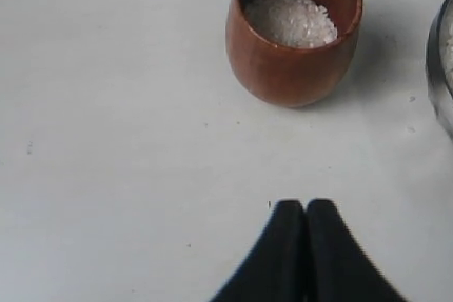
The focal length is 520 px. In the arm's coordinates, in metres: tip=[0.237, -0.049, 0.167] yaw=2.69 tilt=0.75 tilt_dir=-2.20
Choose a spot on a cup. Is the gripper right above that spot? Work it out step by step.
Cup: pixel (293, 31)
Spot straight below the gripper: (248, 279)
Error right in the image ≈ 0.019 m
Error up in the image ≈ 0.139 m
Image right, in the arm's axes = (cos(yaw), sin(yaw)) = (cos(2.69), sin(2.69)) = (-0.900, 0.436)
Image up, in the arm's axes = (-sin(yaw), cos(yaw)) = (-0.436, -0.900)
Move = error right · image right + error up · image up = 0.019 · (-0.900, 0.436) + 0.139 · (-0.436, -0.900) = (-0.078, -0.117) m
Target = tip + move = (0.237, -0.049) + (-0.078, -0.117) = (0.159, -0.166) m
Length of the move = √((-0.078)² + (-0.117)²) = 0.141 m
Lined up (within 0.02 m)? 0.141 ≥ 0.02, so no
